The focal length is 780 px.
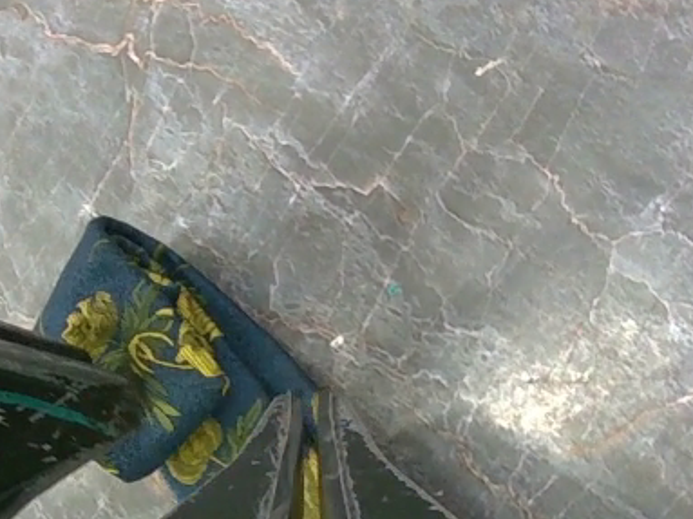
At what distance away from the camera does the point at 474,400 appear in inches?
6.61

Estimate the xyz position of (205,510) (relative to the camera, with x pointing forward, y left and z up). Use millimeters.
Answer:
(88, 16, -29)

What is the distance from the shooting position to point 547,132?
0.17m

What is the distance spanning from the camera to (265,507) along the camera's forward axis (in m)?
0.09

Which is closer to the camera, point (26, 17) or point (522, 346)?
point (522, 346)

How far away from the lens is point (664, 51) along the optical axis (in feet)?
0.54

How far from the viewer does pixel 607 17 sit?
0.569 feet

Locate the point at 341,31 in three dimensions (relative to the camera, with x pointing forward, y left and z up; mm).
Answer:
(207, 2, 58)

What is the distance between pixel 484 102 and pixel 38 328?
0.13 m

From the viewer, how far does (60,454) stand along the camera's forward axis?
0.15m

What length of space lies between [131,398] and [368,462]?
77 mm

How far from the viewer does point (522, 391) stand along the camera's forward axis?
164 mm

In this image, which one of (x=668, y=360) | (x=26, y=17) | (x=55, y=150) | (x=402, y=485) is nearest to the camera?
(x=402, y=485)

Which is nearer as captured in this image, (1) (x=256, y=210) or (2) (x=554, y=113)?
(2) (x=554, y=113)

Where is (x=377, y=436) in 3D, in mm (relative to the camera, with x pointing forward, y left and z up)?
(177, -7, -41)

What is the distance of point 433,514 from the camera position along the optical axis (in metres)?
0.09

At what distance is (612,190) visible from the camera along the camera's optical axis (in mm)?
164

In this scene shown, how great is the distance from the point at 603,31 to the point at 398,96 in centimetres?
4.8

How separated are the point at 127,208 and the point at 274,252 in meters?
0.06

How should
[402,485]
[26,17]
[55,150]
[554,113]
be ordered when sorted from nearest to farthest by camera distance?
[402,485] < [554,113] < [55,150] < [26,17]

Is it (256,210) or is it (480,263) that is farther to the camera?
(256,210)

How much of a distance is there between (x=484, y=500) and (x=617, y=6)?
109mm

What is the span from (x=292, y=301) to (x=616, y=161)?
82 millimetres
